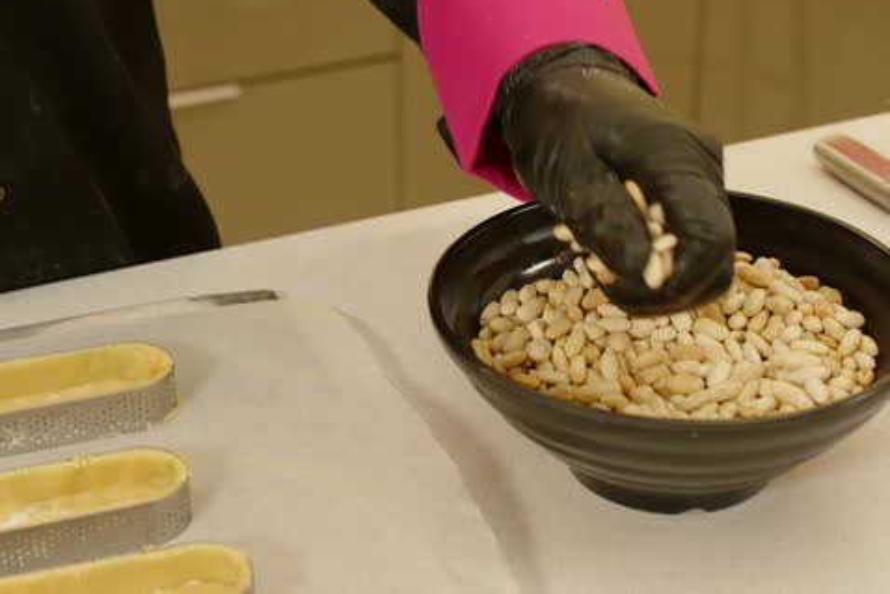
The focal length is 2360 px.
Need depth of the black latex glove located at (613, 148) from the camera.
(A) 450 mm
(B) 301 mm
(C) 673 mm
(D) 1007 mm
D
